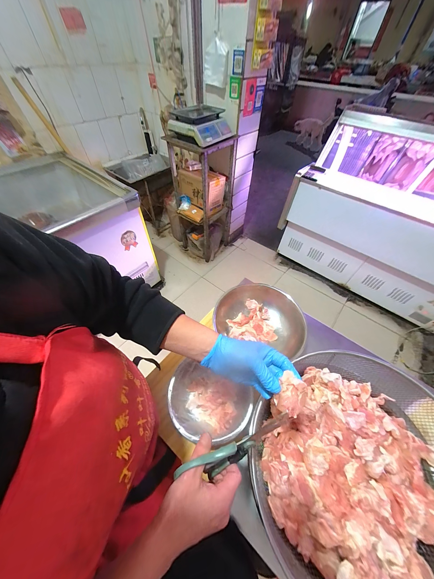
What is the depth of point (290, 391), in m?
0.279
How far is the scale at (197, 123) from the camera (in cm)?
129.9
